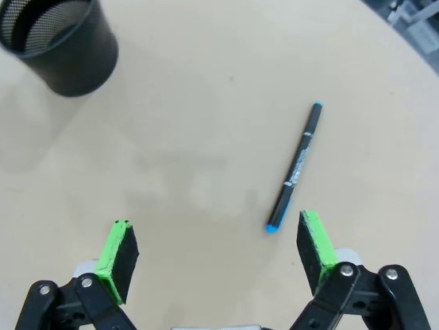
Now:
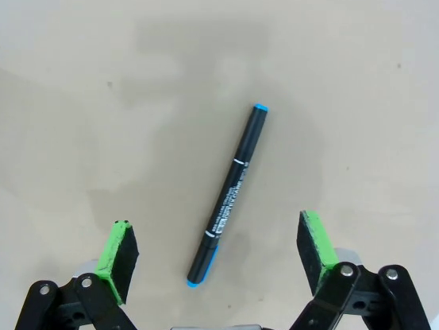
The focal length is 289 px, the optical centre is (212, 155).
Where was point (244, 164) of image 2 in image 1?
[311, 135]
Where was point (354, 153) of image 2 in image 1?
[370, 143]
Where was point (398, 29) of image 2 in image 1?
[388, 73]
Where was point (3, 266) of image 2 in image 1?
[93, 212]
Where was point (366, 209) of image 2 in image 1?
[382, 185]
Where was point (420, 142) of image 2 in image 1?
[410, 143]
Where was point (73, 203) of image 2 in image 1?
[191, 152]
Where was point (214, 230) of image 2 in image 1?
[291, 180]
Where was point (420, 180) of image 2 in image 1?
[415, 170]
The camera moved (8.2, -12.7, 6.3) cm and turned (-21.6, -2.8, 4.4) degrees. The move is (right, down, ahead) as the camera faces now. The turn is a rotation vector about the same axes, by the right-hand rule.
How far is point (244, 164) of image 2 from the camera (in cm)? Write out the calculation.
Same point in image 1: (311, 135)
Lens distortion: small
Corrected for the turn = (311, 135) rotated by (21.6, 2.8, -4.4) degrees = (333, 6)
Shift in y = 6 - 164 = -158 px
Pixels from centre = 6 - 155 = -149 px
Depth = (focal length * move down - pixels from centre * move ahead) / shift = (289 * (-12.7) - (-149) * 6.3) / (-158) = (-3670.3 - (-938.7)) / (-158) = -2731.6 / (-158) = 17.3 cm
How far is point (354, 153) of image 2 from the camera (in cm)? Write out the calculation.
Same point in image 1: (370, 143)
Lens distortion: too large to triangulate
Depth ~ 18.5 cm
